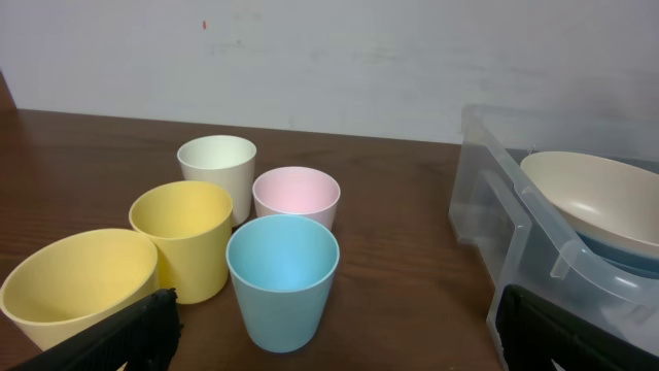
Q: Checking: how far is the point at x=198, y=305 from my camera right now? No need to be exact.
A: ~0.28 meters.
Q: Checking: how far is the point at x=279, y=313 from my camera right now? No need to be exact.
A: ~0.21 meters.
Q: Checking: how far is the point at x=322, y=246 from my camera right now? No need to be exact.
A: ~0.25 meters.
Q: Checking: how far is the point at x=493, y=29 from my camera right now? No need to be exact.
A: ~0.52 meters.
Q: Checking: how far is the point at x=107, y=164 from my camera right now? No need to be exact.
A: ~0.46 meters.
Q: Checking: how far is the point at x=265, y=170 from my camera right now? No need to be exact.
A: ~0.49 meters.
